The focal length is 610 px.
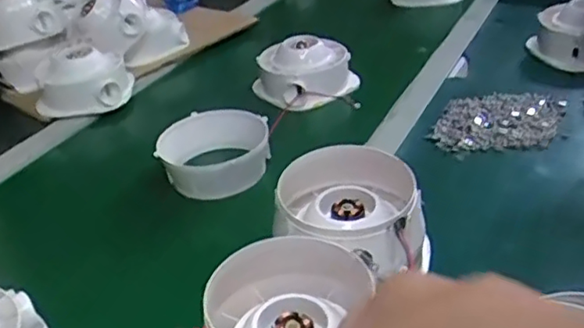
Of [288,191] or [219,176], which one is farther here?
[219,176]

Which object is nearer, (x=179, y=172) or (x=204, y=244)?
(x=179, y=172)

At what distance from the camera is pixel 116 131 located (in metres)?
0.93

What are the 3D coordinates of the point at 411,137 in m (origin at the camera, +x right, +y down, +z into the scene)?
(0.142, -0.031, 0.734)

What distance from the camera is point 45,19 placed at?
0.94 metres

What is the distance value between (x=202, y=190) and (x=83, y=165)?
348mm

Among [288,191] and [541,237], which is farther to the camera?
[541,237]

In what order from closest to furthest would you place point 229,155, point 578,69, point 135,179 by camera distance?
point 229,155
point 578,69
point 135,179

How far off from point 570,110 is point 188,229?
1.963ft

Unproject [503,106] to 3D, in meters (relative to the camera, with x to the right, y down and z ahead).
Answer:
(0.256, -0.070, 0.749)

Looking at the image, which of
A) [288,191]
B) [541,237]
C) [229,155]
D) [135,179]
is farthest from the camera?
[135,179]

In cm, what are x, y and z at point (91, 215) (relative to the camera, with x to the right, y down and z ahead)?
(-32.3, 8.3, 98.5)

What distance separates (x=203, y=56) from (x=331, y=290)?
0.71 metres

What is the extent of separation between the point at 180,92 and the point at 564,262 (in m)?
0.69

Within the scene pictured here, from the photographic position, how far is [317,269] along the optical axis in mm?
473

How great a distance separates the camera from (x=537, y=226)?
64.0 cm

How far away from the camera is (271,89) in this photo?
34.04 inches

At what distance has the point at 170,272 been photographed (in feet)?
3.37

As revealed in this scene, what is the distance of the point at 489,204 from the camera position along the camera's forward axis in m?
0.66

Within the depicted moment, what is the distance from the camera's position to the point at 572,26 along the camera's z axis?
81.7cm

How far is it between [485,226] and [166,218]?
0.54 m

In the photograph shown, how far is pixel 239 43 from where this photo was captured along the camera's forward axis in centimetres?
113.5

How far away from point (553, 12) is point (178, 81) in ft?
1.99
